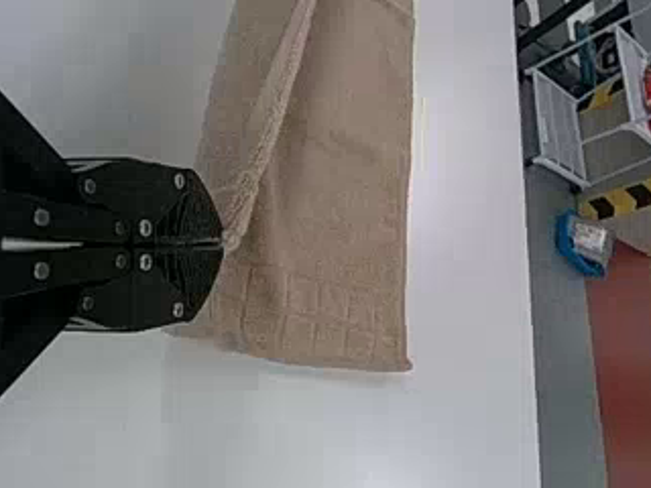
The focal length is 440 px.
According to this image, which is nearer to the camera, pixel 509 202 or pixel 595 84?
pixel 509 202

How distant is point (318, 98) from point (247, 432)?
0.281 m

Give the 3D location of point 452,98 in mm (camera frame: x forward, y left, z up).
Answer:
(529, -157, 179)

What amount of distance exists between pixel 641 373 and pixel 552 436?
888 millimetres

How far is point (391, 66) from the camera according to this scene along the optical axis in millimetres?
467

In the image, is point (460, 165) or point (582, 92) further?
point (582, 92)

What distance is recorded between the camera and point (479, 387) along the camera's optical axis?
0.429m

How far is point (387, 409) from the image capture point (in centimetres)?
37.2

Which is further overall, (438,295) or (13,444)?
(438,295)

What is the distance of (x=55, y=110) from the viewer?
1.001 ft

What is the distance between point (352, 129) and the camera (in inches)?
16.45

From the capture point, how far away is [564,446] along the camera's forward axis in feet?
5.481

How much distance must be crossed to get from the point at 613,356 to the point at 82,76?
2.410m

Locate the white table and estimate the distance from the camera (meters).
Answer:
[387, 458], 0.360 meters

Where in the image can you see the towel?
[350, 204]

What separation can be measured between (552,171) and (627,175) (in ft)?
1.119

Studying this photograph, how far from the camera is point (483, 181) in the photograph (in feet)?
1.691

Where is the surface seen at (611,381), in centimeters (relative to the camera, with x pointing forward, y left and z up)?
(195.7, -135.5, -65.3)

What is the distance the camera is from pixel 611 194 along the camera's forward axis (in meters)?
2.024
